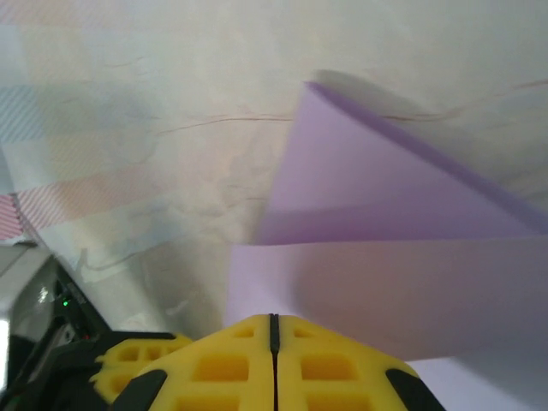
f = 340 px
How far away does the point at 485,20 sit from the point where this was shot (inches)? Estimated at 2.4 in.
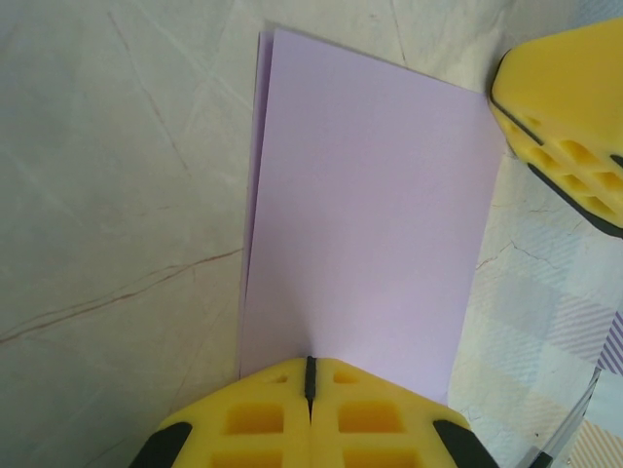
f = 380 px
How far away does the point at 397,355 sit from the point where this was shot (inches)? Estimated at 4.3 in.
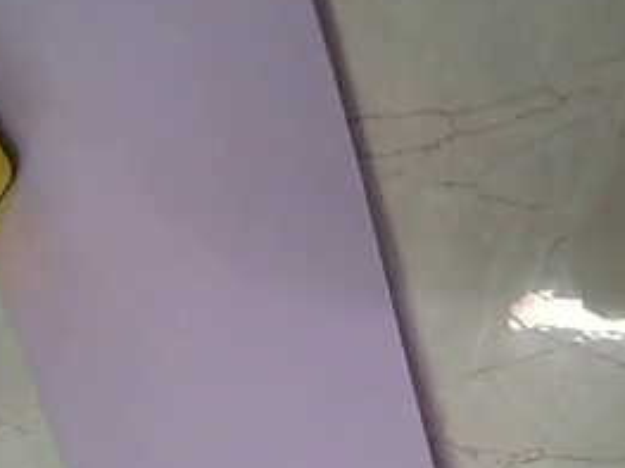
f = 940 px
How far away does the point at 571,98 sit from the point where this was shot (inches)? Estimated at 3.6 in.
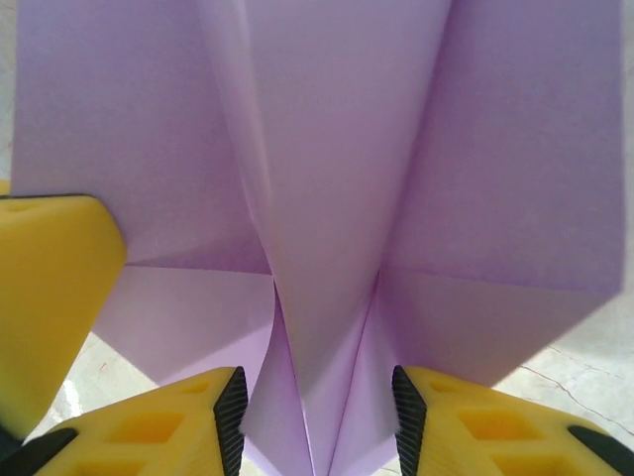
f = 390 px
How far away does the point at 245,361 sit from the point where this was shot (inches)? Estimated at 3.6 in.
